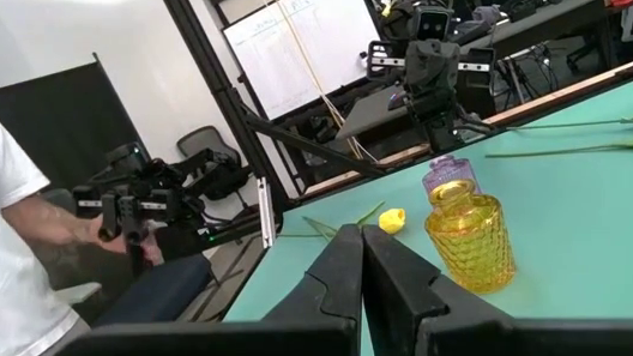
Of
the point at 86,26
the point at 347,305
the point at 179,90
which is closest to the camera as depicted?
the point at 347,305

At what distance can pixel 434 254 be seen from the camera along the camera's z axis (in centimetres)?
46.9

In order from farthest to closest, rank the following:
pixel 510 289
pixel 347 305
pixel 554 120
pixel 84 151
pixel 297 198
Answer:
pixel 84 151
pixel 297 198
pixel 554 120
pixel 510 289
pixel 347 305

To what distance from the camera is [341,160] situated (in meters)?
0.794

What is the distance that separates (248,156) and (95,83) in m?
2.638

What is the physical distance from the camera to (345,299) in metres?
0.066

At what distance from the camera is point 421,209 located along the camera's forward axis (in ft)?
1.947

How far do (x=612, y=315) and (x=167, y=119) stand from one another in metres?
3.675

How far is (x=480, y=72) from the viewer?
575 mm

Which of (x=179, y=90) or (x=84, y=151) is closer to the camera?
(x=84, y=151)

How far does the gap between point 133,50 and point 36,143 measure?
132.0cm

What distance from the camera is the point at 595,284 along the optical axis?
0.315 meters

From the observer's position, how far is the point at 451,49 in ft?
1.794

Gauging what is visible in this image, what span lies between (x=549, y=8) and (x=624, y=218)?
2.949ft

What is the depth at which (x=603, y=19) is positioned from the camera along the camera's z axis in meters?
1.047

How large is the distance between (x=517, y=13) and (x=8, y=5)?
127.08 inches

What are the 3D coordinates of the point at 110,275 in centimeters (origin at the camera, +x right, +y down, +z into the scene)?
(-110.7, 52.3, 213.0)

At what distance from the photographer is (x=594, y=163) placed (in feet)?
1.576

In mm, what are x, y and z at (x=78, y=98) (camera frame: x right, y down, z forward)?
(-1657, -553, 2743)

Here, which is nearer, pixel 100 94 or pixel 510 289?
pixel 510 289

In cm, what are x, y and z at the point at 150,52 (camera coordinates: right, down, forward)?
(-147.9, -112.6, 349.6)

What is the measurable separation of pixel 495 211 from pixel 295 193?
639mm

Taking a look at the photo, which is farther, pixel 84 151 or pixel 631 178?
pixel 84 151
